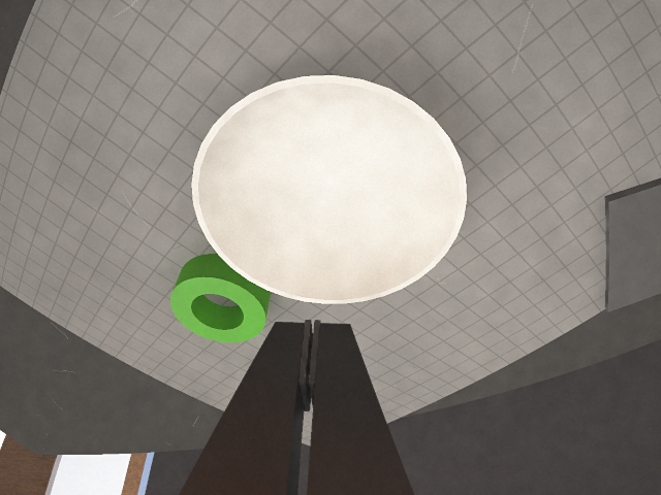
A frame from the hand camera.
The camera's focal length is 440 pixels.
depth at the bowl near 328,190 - 20.7 centimeters
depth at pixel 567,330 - 27.7 centimeters
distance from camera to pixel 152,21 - 15.9 centimeters
